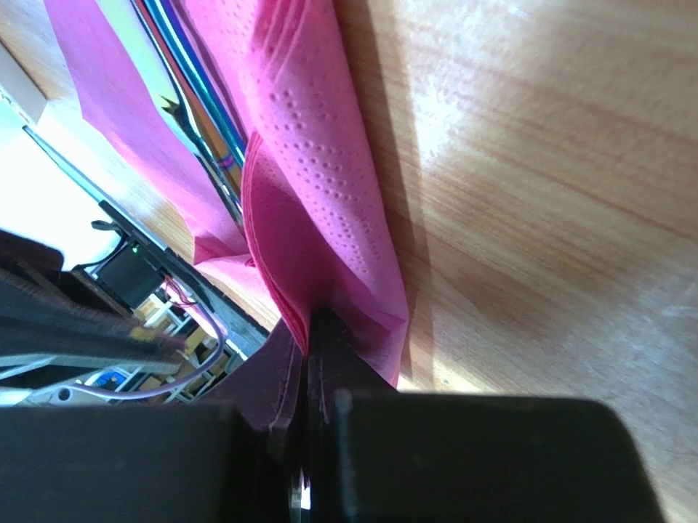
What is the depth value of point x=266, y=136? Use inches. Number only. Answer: 2.9
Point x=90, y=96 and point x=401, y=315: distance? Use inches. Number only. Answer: 6.2
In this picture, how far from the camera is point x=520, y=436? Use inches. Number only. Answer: 1.3
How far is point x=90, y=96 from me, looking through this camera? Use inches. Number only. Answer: 7.1
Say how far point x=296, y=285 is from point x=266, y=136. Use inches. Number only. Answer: 1.9
